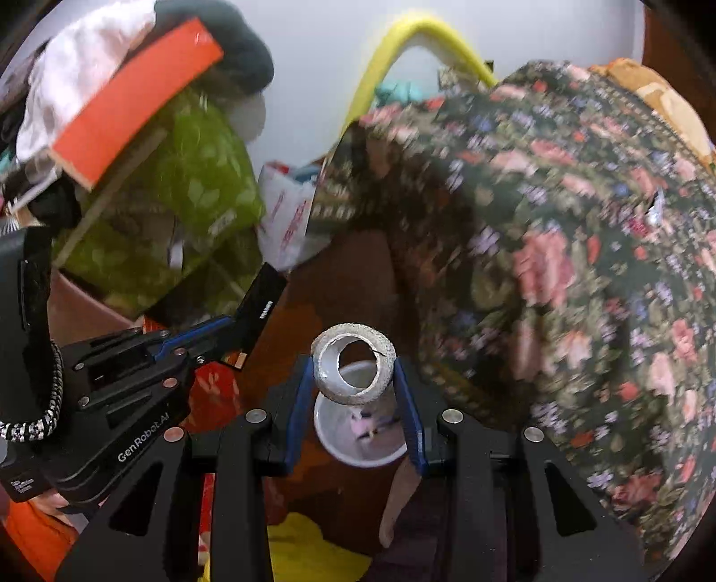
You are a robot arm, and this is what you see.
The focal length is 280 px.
what is distance of the white round bin located at (358,425) to the camera
I need it in cm. No need to be exact. Write numbers in words.
=> fifty-eight centimetres
what is distance of the white tape roll located at (354,370) to the camera
I need it in cm. No need to be exact. Write numbers in words.
=> forty-eight centimetres
what is distance of the spot at pixel (164,463) to the camera
I need it in cm. No need to be exact. Write numbers in words.
=> five centimetres
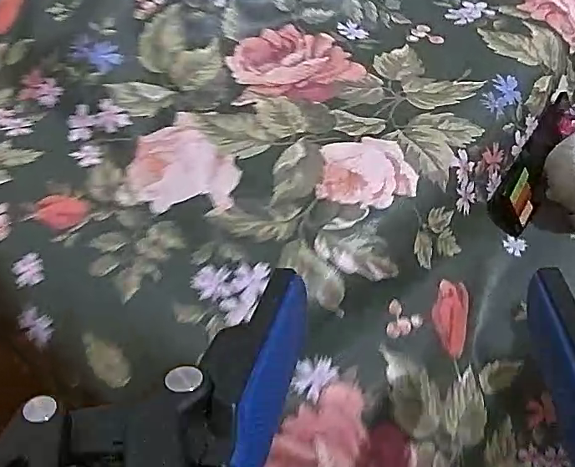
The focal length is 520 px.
what is distance of the wrapper located at (521,189) to the camera
I need it in cm. No need to be exact. Write numbers in words.
=> twenty centimetres
what is distance of the spot at pixel (522,386) to the camera
I need it in cm. No need to be exact. Write numbers in words.
=> eighteen centimetres
what is distance of the spot at pixel (26,332) to the camera
I need it in cm. No need to be exact. Write numbers in words.
=> sixteen centimetres
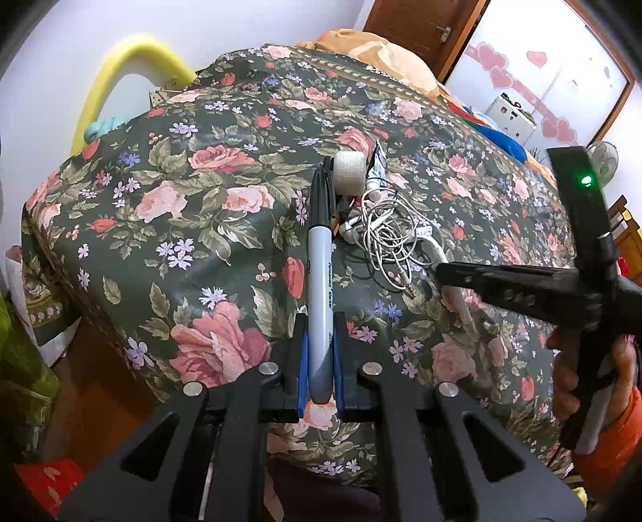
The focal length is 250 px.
what is distance of the floral cloth located at (180,208) to the camera
I need it in cm. No need to be exact. Write numbers in words.
=> fifteen centimetres
what is distance of the spot at pixel (234,298) to the camera
I need it in cm. No need to be exact. Write numbers in words.
=> thirteen centimetres
what is distance of the grey Sharpie marker located at (319,257) to the camera
I need it in cm. No need to be exact. Write numbers in words.
=> twelve centimetres
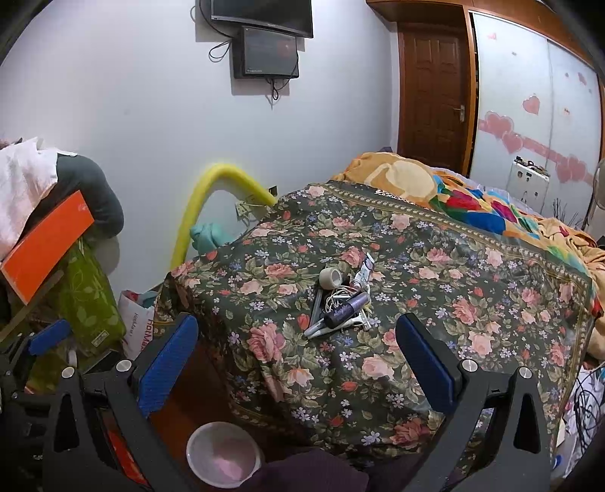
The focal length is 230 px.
what is distance of the tape roll located at (330,277) to the camera
I need it in cm. No need to be exact. Write numbers in words.
=> thirty-eight centimetres
what is distance of the purple tube located at (346,309) to the camera
I need it in cm. No need to be exact. Write numbers in words.
=> thirty-four centimetres
what is distance of the floral cloth located at (397,303) to the camera
I need it in cm. No need to be exact. Write numbers in words.
=> thirty-nine centimetres
